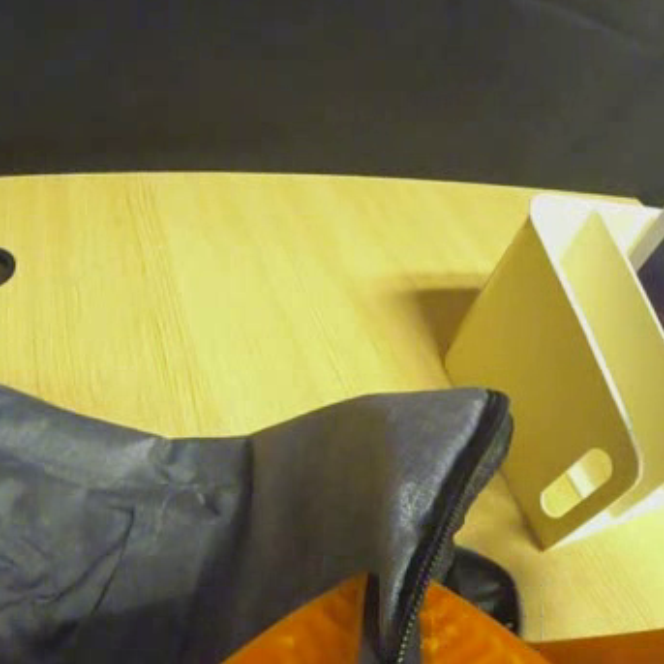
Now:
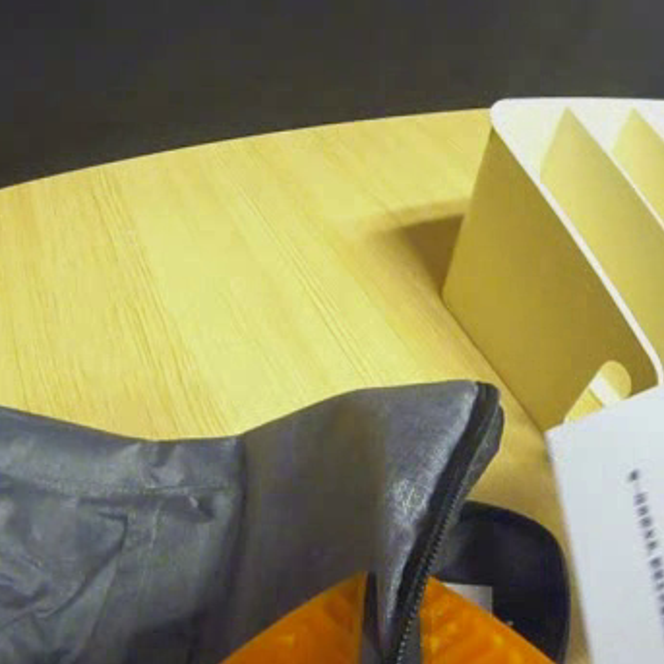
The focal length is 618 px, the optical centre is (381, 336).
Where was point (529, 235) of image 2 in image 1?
[540, 319]
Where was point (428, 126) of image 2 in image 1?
[451, 196]
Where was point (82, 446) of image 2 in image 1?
[94, 436]
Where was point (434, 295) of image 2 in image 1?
[437, 362]
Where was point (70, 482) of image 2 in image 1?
[80, 471]
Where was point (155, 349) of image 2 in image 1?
[171, 364]
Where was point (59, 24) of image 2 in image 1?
[143, 30]
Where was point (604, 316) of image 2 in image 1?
[598, 405]
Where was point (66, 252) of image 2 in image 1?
[95, 252]
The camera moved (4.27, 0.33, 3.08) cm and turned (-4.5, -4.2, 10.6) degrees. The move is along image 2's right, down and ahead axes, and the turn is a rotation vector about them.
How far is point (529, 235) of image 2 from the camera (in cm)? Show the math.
In image 1: (540, 319)
Lens distortion: too large to triangulate
Depth by eye ≈ 40.4 cm
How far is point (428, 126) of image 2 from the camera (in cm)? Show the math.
In image 1: (451, 196)
Lens distortion: too large to triangulate
Depth by eye ≈ 73.7 cm
